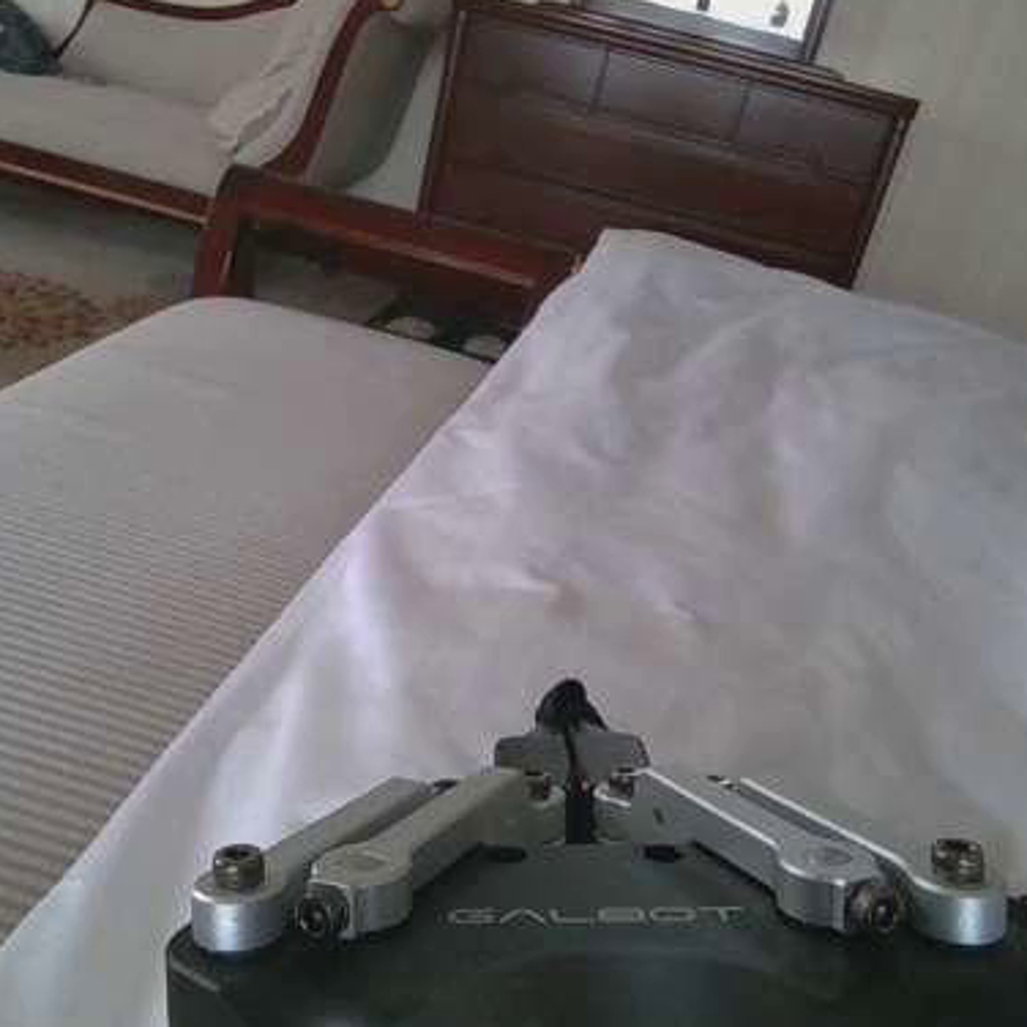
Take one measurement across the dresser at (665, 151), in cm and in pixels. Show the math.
Physical size: about 114.1 cm
Endpoints: (441, 96), (881, 204)
Size in the image = sqrt((881 - 441)^2 + (204 - 96)^2) = 453 px
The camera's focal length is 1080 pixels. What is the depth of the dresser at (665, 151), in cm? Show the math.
Depth = focal length * physical size / size in the image = 1080 * 114.1 / 453 = 272.0 cm
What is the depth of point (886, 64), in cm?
297.4
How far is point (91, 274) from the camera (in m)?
2.78
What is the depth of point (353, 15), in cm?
245.1
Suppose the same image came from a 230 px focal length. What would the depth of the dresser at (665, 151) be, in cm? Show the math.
Depth = focal length * physical size / size in the image = 230 * 114.1 / 453 = 57.9 cm
